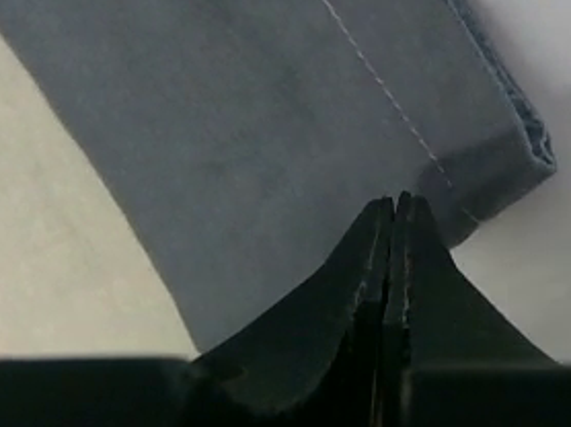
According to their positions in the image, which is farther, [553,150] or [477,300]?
[553,150]

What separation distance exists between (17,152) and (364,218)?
108mm

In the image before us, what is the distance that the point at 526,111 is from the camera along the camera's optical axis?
156mm

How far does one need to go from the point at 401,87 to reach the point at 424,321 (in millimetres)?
82

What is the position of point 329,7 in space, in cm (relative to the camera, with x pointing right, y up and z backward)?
(0.9, 4.2, -16.4)

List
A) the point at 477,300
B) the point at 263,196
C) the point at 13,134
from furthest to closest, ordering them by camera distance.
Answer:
the point at 13,134
the point at 263,196
the point at 477,300

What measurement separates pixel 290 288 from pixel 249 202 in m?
0.02

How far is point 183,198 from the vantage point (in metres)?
0.19

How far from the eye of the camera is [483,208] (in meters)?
0.17

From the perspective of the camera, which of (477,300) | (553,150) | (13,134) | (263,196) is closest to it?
(477,300)

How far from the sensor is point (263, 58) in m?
0.17

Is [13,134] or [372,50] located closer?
[372,50]

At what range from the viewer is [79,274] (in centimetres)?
21.4

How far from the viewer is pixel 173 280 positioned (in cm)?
20.3

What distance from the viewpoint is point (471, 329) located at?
8.7cm

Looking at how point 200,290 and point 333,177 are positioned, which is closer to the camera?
point 333,177

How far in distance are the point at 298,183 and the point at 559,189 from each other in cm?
5.6

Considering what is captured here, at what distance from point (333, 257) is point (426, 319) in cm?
2.7

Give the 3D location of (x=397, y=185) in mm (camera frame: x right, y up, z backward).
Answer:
(24, 6, -170)

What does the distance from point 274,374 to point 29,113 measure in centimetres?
14.4

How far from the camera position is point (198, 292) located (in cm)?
20.1

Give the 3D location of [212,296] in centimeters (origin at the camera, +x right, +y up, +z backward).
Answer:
(-1.6, -1.9, -20.0)

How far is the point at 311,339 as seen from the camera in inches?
3.44
